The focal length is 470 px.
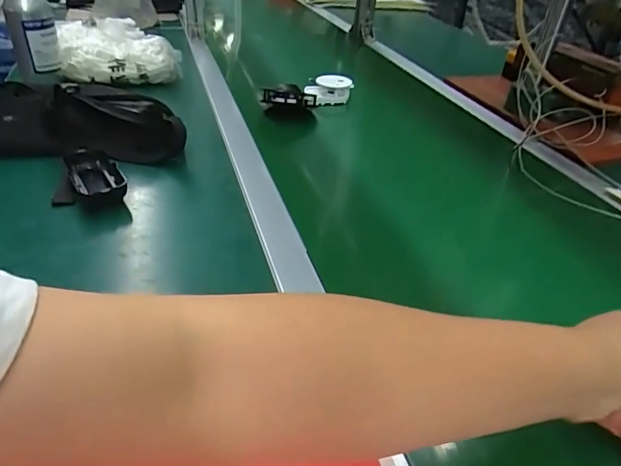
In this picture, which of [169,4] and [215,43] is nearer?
[215,43]

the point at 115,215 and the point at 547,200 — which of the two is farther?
the point at 547,200

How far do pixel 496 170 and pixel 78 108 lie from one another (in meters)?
0.698

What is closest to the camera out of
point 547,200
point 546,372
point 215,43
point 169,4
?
point 546,372

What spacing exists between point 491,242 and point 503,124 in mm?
290

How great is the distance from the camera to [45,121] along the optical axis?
24.40 inches

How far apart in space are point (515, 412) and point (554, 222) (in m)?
0.737

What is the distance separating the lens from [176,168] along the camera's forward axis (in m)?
0.615

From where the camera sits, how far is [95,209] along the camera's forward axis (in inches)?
20.84

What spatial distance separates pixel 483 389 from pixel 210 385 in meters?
0.142

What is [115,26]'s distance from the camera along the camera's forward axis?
3.113 feet

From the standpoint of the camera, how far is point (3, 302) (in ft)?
0.524

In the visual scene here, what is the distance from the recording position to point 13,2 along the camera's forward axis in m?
0.748

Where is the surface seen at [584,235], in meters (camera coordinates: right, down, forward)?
(0.499, 0.004, 0.881)

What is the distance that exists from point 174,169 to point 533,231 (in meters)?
0.690

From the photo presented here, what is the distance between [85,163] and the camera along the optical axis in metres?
0.571

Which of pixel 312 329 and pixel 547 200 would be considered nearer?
pixel 312 329

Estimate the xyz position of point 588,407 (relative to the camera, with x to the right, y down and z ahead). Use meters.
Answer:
(0.153, 0.097, 0.267)

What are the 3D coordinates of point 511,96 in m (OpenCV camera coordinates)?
(0.347, -0.236, 0.830)

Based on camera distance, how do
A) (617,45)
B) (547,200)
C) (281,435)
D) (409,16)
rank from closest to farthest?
(281,435), (547,200), (409,16), (617,45)

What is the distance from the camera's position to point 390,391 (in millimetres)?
224

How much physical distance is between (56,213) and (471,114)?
0.651 m

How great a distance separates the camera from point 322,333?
21.2cm
